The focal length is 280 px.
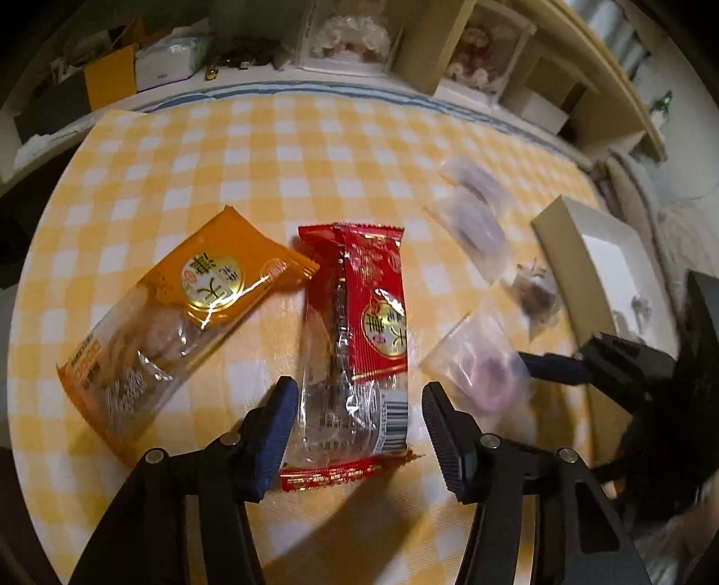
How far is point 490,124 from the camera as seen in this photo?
324 millimetres

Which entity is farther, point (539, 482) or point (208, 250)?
point (208, 250)

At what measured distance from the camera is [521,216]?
0.885 ft

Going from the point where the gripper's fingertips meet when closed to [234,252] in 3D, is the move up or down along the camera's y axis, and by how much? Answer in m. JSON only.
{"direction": "up", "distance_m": 0.065}

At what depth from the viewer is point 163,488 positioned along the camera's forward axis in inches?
2.01

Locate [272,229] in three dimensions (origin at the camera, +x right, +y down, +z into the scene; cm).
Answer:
(-5.9, -5.4, 17.7)

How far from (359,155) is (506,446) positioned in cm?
23.5

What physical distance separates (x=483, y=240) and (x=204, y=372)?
227 mm

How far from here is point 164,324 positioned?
0.378 feet

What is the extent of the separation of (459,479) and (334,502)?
0.301ft

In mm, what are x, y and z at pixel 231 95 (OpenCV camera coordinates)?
(-137, -227, 217)

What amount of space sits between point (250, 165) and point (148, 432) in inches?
7.58

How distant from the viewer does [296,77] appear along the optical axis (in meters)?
0.26

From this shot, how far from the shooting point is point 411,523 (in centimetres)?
13.8

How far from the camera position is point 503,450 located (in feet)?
0.24

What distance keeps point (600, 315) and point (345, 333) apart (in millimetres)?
224

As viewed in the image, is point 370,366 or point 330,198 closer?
point 370,366

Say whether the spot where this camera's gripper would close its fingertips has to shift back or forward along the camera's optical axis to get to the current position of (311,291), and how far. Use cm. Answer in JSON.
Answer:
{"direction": "forward", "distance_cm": 2.3}

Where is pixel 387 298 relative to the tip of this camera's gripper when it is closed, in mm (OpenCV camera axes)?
(14, -42, 26)

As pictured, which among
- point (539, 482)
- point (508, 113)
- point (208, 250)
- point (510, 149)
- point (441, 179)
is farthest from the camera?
point (508, 113)

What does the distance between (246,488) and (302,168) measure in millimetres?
211

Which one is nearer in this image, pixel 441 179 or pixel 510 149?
pixel 441 179

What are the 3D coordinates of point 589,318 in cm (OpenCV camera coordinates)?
(20.7, 0.6, 20.5)

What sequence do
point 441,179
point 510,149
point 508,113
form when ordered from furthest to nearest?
point 508,113 → point 510,149 → point 441,179

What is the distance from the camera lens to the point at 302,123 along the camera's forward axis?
0.725 ft

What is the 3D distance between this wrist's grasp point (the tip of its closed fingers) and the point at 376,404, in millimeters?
13

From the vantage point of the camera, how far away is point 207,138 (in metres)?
0.19
